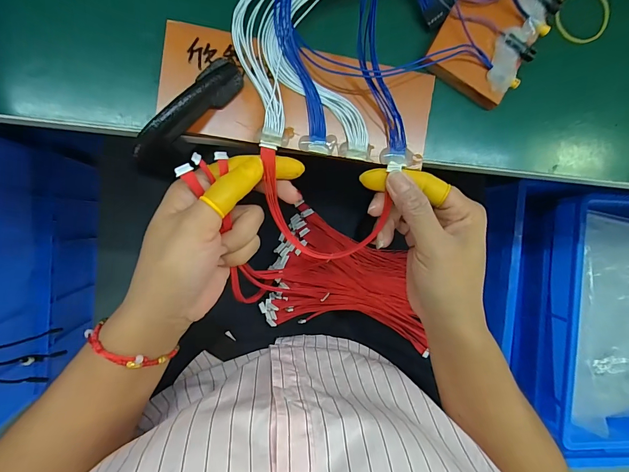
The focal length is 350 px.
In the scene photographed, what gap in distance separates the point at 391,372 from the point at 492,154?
213 mm

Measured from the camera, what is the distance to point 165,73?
0.241 meters

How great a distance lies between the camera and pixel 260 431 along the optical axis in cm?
22.4

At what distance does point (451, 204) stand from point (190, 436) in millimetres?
236

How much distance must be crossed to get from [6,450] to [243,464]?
0.182m

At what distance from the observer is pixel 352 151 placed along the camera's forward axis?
0.258 meters

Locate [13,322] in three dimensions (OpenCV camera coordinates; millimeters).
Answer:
(-539, 154, 622)

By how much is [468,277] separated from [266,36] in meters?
0.225

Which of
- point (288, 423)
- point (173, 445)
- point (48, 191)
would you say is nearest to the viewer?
point (173, 445)

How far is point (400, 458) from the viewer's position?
219 mm

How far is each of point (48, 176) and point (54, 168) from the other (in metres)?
0.021

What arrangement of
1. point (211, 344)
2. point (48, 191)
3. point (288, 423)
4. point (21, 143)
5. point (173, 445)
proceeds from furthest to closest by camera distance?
point (48, 191), point (21, 143), point (211, 344), point (288, 423), point (173, 445)

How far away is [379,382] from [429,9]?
1.021ft

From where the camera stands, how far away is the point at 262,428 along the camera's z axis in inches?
8.91

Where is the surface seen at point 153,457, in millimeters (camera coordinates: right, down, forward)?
(-93, 127, 200)

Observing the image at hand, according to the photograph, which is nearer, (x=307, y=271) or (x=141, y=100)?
(x=141, y=100)

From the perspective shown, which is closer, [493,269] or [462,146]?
[462,146]

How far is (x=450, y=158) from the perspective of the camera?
0.933 feet

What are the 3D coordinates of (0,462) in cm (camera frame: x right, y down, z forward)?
(-21.9, 15.7, 24.2)

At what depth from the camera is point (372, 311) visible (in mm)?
419

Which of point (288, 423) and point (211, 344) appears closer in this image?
point (288, 423)

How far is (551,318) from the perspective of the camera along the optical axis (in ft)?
2.079

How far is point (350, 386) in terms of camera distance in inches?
11.97
